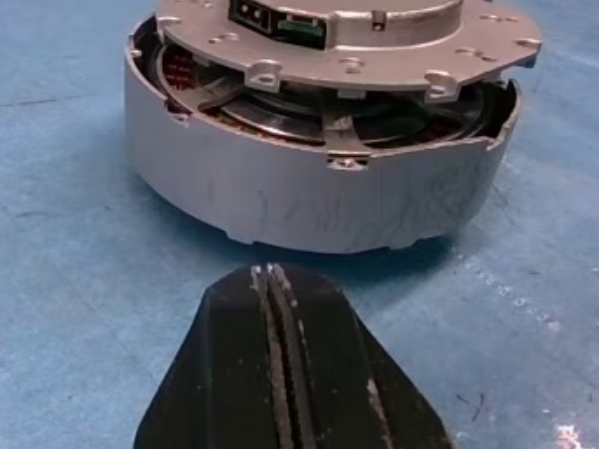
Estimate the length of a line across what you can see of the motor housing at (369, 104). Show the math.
Real size ≈ 8.3 cm
Endpoints: (124, 104), (519, 104)
Size in pixels = 519 - 124 = 395 px
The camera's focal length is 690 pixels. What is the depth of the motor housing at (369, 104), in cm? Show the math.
Depth = focal length · real size / size in pixels = 690 · 8.3 / 395 = 14.5 cm
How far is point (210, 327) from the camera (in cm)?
7.9
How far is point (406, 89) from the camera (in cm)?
13.4
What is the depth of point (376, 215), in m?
0.14
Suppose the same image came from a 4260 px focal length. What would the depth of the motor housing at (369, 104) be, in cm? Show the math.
Depth = focal length · real size / size in pixels = 4260 · 8.3 / 395 = 89.5 cm
